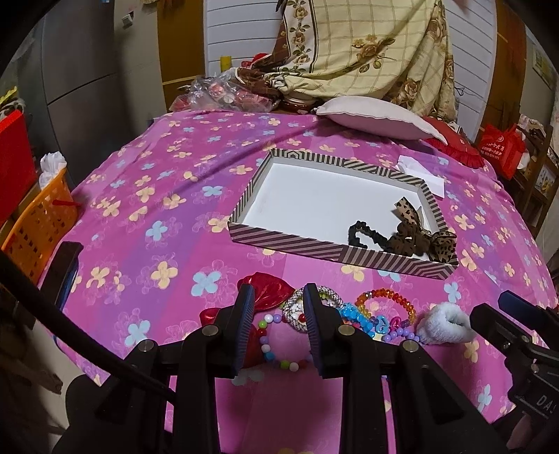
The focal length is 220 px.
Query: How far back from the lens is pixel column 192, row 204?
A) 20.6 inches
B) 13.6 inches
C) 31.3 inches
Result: B) 13.6 inches
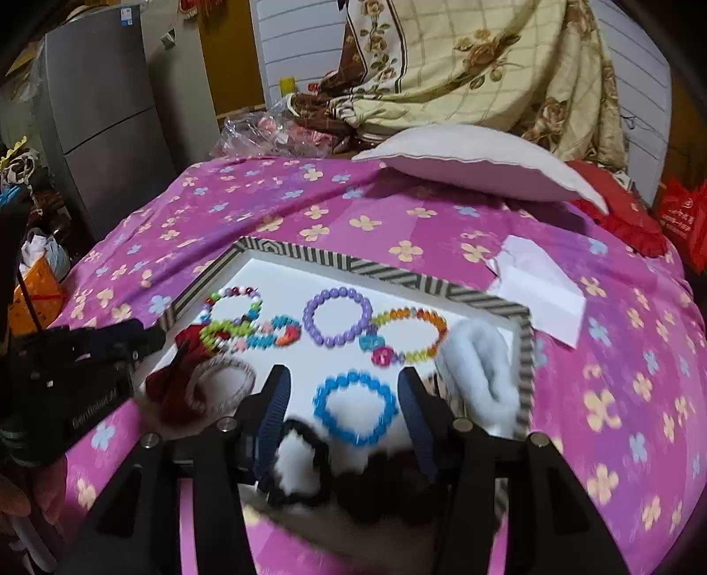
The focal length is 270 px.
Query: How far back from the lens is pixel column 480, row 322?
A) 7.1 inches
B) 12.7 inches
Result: A) 7.1 inches
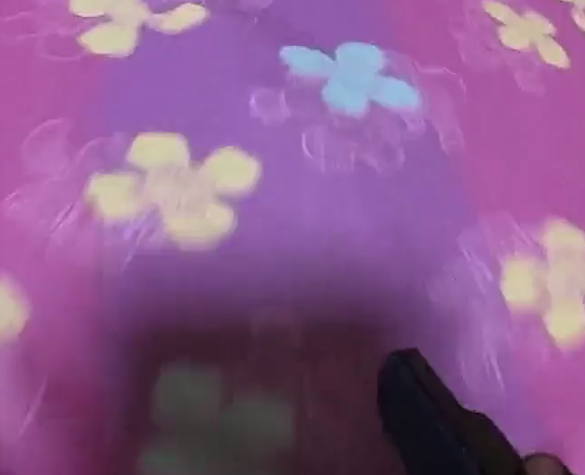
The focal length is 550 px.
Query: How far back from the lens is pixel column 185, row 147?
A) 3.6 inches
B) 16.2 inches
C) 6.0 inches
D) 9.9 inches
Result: C) 6.0 inches
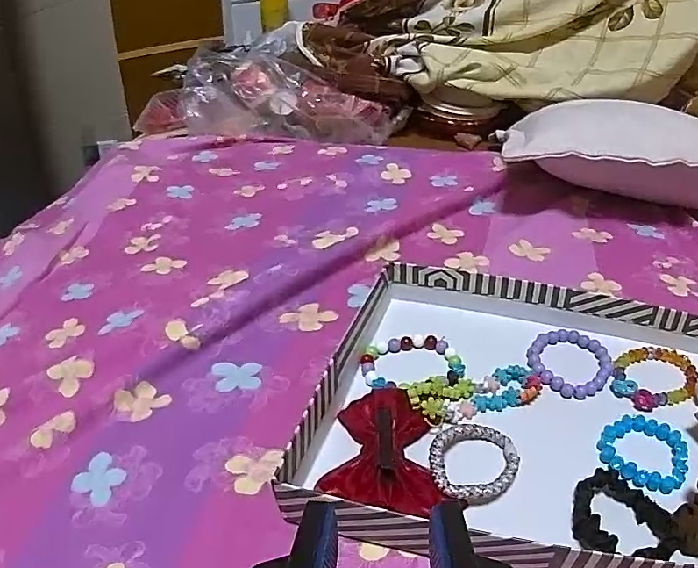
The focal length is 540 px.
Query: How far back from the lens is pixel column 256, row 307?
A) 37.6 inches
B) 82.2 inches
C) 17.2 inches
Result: C) 17.2 inches
